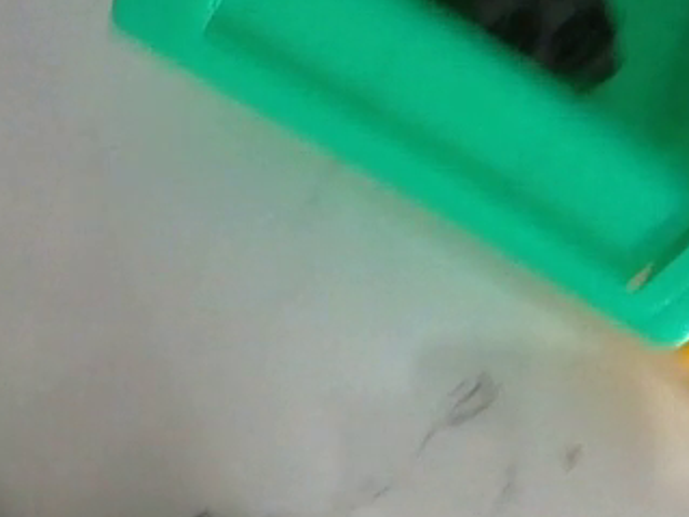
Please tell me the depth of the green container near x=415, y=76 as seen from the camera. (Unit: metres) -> About 0.144 m.
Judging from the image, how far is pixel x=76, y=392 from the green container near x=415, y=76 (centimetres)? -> About 8.4 cm.
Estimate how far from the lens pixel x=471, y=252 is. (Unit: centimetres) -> About 19.0 cm.
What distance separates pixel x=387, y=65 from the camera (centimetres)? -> About 14.3 cm.
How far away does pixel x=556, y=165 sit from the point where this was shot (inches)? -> About 5.8 in.
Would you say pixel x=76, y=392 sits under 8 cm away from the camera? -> No.
